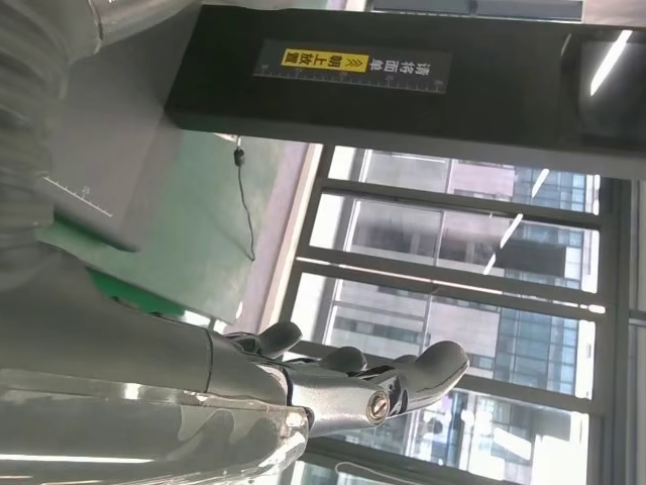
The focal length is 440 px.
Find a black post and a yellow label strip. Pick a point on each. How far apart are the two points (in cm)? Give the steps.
Black post: pixel (490, 86), depth ≈ 40.7 cm
Yellow label strip: pixel (355, 65), depth ≈ 43.4 cm
Offset in the image plane ≈ 13.0 cm
Depth offset = 43.4 - 40.7 = 2.7 cm
Distance = sqrt(offset in the image plane^2 + depth offset^2) = sqrt(13.0^2 + 2.7^2) = 13.3 cm
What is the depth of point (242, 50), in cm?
45.9
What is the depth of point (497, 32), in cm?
42.3
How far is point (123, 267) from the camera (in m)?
0.483
